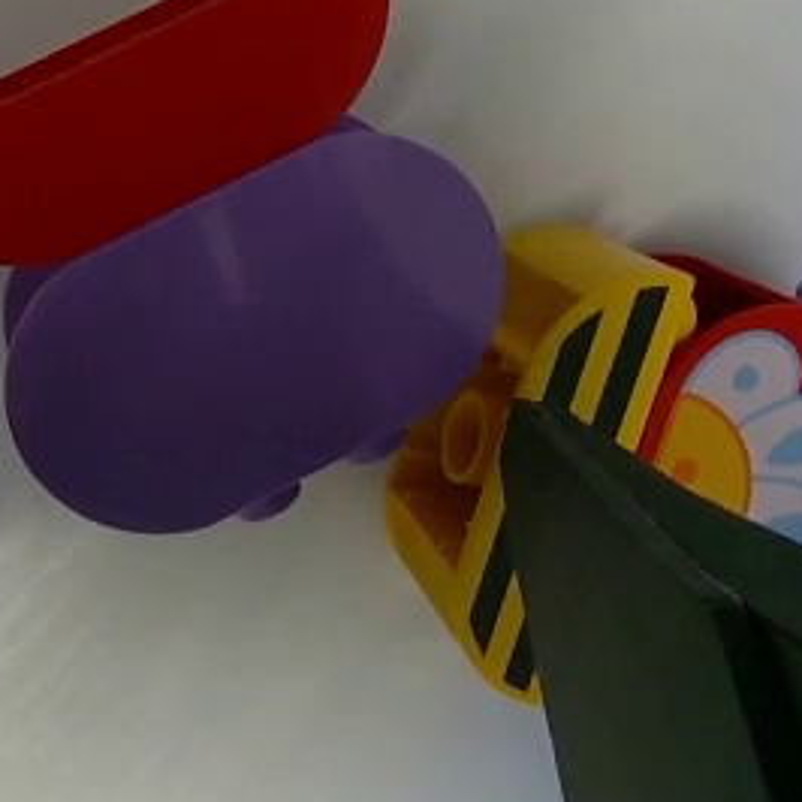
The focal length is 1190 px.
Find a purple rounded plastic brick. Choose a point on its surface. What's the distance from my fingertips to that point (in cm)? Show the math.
Where the fingertips would meet: pixel (240, 443), depth ~ 14.9 cm
Purple rounded plastic brick: pixel (245, 345), depth ~ 14.1 cm
Ahead = object depth - fingertip depth = 14.1 - 14.9 = -0.8 cm
Right of the fingertips ~ 0.1 cm
Down from the fingertips ~ -1.3 cm
Total distance = sqrt(ahead**2 + right**2 + down**2) = sqrt((-0.8)**2 + 0.1**2 + (-1.3)**2) = 1.5 cm
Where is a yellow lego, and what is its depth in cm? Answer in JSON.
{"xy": [592, 324], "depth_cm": 15.0}
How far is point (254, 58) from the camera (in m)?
0.134
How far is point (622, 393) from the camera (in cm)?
15.3
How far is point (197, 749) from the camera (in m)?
0.187
